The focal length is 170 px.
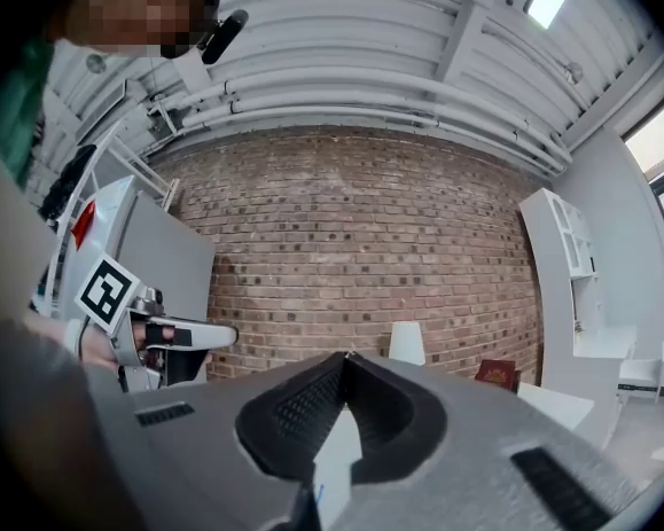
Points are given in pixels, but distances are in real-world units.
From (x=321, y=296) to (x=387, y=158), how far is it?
101.1 cm

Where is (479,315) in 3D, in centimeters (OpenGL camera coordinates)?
(84.6, -29.2, -77.5)

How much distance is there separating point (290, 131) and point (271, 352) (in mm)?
1518

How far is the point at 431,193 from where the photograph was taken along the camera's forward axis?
0.977m

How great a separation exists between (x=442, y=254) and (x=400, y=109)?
1157 millimetres

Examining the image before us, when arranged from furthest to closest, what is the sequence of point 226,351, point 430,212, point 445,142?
1. point 445,142
2. point 430,212
3. point 226,351

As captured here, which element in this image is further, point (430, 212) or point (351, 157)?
point (351, 157)

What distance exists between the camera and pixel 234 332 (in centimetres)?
19.3

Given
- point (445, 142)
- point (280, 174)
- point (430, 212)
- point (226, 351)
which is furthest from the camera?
point (445, 142)

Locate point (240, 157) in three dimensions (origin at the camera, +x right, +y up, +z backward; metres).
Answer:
(-0.688, 0.792, -1.096)

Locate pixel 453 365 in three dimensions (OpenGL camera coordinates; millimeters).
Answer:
(639, -536, -717)

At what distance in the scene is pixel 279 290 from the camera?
847mm

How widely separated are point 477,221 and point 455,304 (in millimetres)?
607

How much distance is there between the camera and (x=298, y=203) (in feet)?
3.180

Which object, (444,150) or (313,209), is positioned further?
(444,150)

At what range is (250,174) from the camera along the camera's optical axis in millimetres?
1043

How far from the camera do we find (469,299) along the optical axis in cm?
80.1

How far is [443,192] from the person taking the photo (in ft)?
3.213

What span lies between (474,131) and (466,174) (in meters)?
0.524

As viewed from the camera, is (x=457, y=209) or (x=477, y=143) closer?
(x=457, y=209)

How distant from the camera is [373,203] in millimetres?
959

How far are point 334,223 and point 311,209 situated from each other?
15.8 cm

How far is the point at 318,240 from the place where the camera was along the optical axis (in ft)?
2.979
